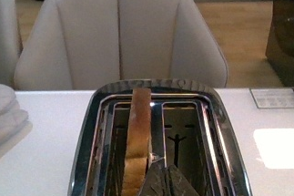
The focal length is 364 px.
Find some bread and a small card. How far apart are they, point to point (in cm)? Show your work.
Bread: pixel (135, 141), depth ≈ 31.6 cm
Small card: pixel (285, 98), depth ≈ 73.4 cm
Gap in the image plane ≈ 30.9 cm
Depth gap = 73.4 - 31.6 = 41.8 cm
Total distance = √(gap in the image plane² + depth gap²) = √(30.9² + 41.8²) = 52.0 cm
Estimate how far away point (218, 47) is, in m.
0.853
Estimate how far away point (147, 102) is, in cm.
36.0
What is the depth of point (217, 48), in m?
0.847
